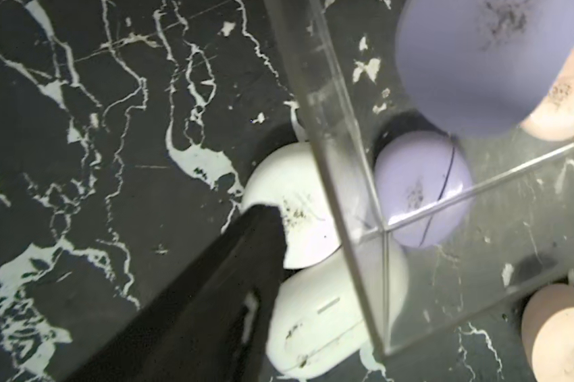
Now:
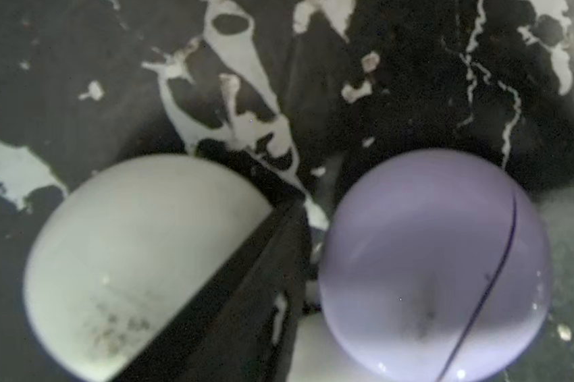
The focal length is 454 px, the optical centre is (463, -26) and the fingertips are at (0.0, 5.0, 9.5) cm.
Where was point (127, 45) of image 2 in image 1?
[279, 94]
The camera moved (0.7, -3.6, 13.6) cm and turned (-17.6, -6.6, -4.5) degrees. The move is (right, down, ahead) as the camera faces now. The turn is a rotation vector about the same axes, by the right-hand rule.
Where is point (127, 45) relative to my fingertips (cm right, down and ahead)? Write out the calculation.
Same point in image 1: (279, 94)
Lens distortion: small
Without the rotation = (279, 94) rotated by (17.6, 6.6, 4.5) degrees = (339, -62)
Disparity in x = 339 - 127 = 212 px
Pixels from centre = 339 - 463 = -124 px
Depth = (focal length * move right - pixels from centre * move ahead) / disparity = (454 * 0.7 - (-124) * 13.6) / 212 = (317.8 - (-1686.4)) / 212 = 2004.2 / 212 = 9.5 cm
Right of the camera = (x - centre x) * depth / focal length = (127 - 463) * 9.5 / 454 = -7.0 cm
Down from the camera = (y - centre y) * depth / focal length = (45 - (-26)) * 9.5 / 454 = 1.5 cm
Offset = (right, down, depth) - fingertips = (-7.0, 1.5, 9.5) - (0.0, 5.0, 9.5) = (-7.0, -3.5, 0.0) cm
If I closed now, would that point be between the fingertips? no
